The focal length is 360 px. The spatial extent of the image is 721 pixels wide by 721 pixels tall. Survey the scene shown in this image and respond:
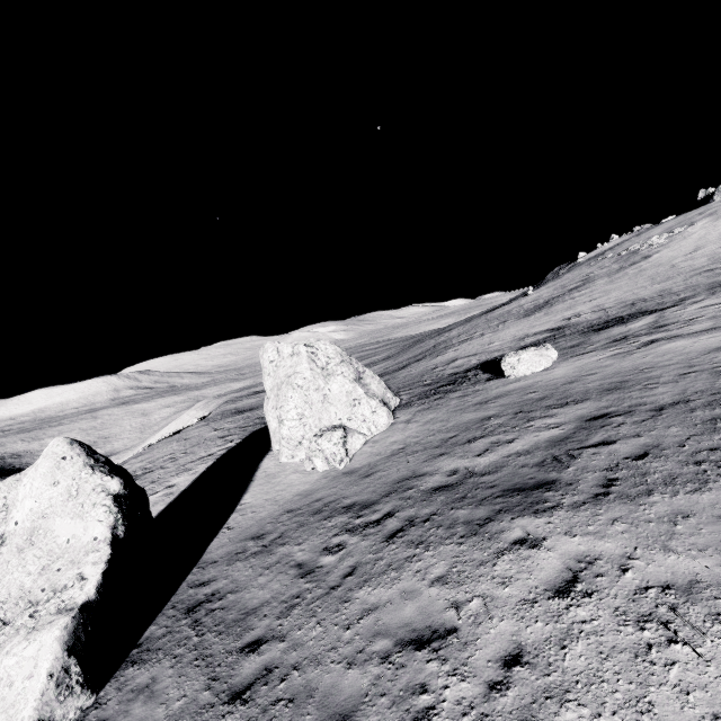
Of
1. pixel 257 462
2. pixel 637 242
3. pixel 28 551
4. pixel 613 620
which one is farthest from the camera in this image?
pixel 637 242

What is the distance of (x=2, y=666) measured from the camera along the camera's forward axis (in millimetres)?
7289

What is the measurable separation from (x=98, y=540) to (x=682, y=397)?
54.6ft

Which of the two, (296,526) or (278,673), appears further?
(296,526)

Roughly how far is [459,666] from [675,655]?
2.64 meters

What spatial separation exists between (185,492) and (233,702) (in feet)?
57.1

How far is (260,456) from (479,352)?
18.4 meters

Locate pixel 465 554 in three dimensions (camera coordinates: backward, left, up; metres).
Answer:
(-7.04, -2.06, -3.79)

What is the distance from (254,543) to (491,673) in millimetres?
8957

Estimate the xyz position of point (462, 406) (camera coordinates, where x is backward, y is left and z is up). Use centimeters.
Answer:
(-1655, -468, -209)

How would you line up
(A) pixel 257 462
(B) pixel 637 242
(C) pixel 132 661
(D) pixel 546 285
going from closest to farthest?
(C) pixel 132 661
(A) pixel 257 462
(B) pixel 637 242
(D) pixel 546 285

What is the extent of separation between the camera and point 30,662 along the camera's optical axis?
728 cm

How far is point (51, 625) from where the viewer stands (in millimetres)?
7719

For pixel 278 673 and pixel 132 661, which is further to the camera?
pixel 132 661

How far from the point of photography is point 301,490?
15109 mm

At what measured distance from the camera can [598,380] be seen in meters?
13.8

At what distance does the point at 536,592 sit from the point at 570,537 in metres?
1.23

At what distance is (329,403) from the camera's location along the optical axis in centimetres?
1658

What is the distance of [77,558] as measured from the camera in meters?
9.48

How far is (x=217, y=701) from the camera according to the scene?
6.50m

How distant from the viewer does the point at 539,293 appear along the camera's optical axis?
5184 centimetres

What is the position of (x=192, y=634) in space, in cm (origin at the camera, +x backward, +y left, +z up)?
(-866, 405, -659)
